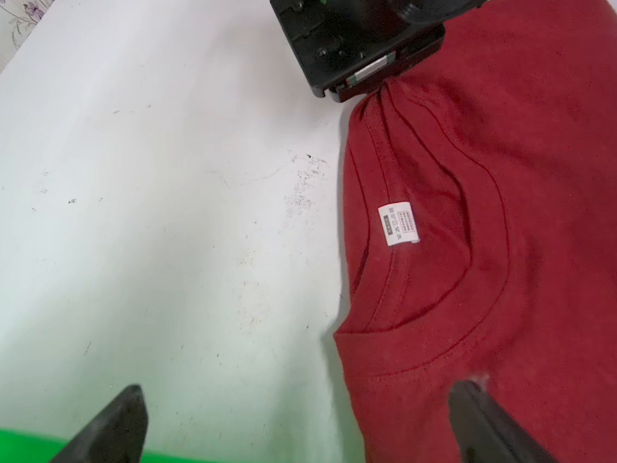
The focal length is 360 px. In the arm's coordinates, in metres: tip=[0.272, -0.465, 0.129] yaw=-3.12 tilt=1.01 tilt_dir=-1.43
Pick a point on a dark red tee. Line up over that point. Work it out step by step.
Dark red tee: at (601, 280)
Going straight down, the gripper lands at: (346, 410)
Offset right in the picture: about 0.132 m
Offset up in the picture: about 0.051 m
Picture right, in the arm's axes = (cos(yaw), sin(yaw)) = (cos(-3.12), sin(-3.12)) = (-1.000, -0.022)
Picture up, in the arm's axes = (-sin(yaw), cos(yaw)) = (0.022, -1.000)
Move = offset right * picture right + offset up * picture up = 0.132 * (-1.000, -0.022) + 0.051 * (0.022, -1.000) = (-0.131, -0.054) m
Target = tip + move = (0.272, -0.465) + (-0.131, -0.054) = (0.141, -0.519) m
Length of the move = sqrt((-0.131)^2 + (-0.054)^2) = 0.142 m
Lined up already (within 0.02 m)? 0.142 >= 0.02, so no
